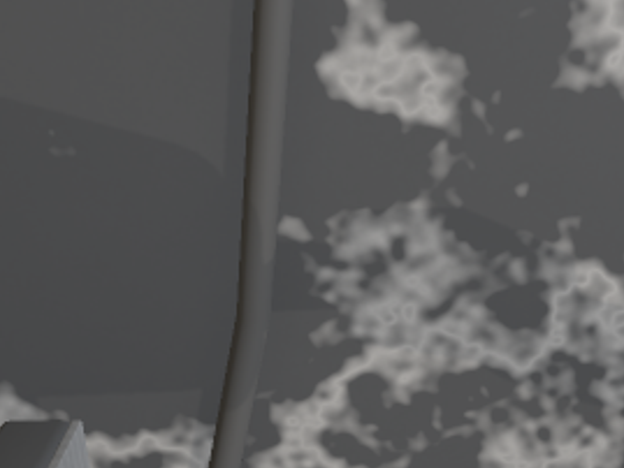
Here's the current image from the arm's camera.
1. Is the spot at pixel 553,184 in excess of 0.06 m from the lens? Answer yes or no.
Yes
2. Please tell me the depth of the spot at pixel 89,357 as seen from the camera. Use a full sentence.
Seen from the camera, the spot at pixel 89,357 lies at a depth of 0.136 m.
3. Please report the distance between the lens and the spot at pixel 184,360. Use a full sentence.
The camera is separated from the spot at pixel 184,360 by 0.136 m.
4. Please estimate how far the spot at pixel 411,267 lies from the spot at pixel 89,357. Use a full sentence.
Taking depth into account, the spot at pixel 411,267 and the spot at pixel 89,357 are 0.046 m apart.
